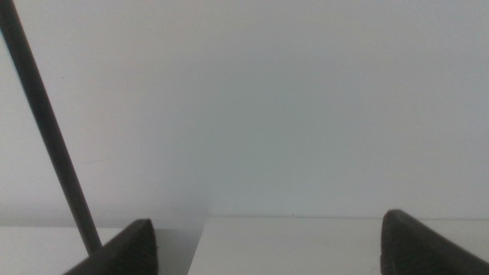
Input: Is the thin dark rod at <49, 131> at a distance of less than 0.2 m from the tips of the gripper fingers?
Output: No
